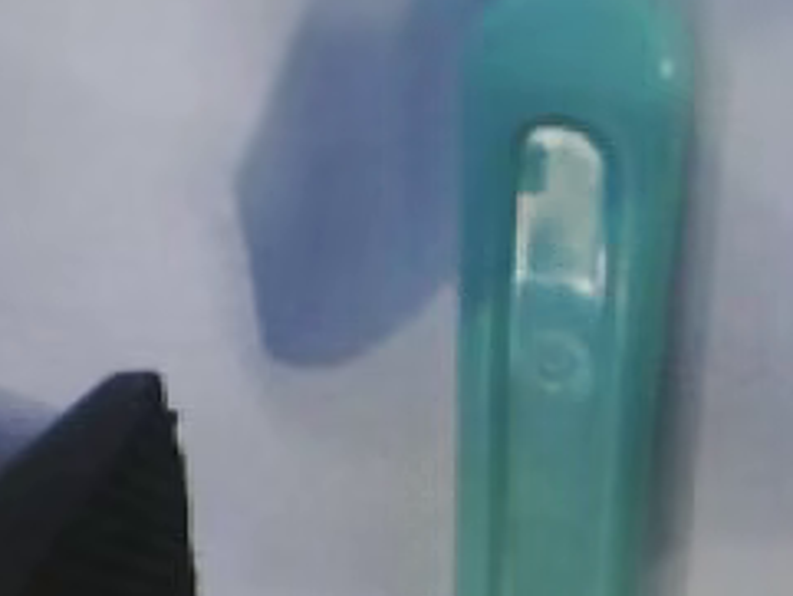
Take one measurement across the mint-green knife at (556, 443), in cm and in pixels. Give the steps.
Physical size ≈ 1.5 cm
Opposite edges: (461, 442), (651, 444)
Apparent size = √((651 − 461)² + (444 − 442)²) = 190 px
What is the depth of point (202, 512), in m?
0.141
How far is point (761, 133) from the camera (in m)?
0.114
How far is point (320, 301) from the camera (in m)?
0.127
